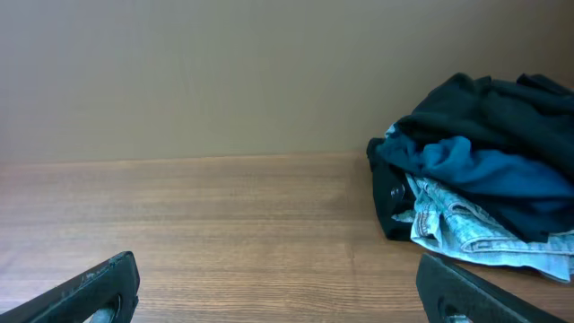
- How far in the gripper's pointing direction does the black fabric at pixel [393, 196] lie beyond the fingertips? Roughly is fine.
- 11 in
- In the left-right direction, how far is the dark cloth at pixel [513, 117] from the fingers? Roughly is fine.
- Right: 11 in
- right shift needed to reach the black fabric at pixel [393, 196]?
- Yes
- How far does the TCP still need to travel forward to reach the level of the dark cloth at pixel [513, 117]? Roughly is fine.
- 10 in
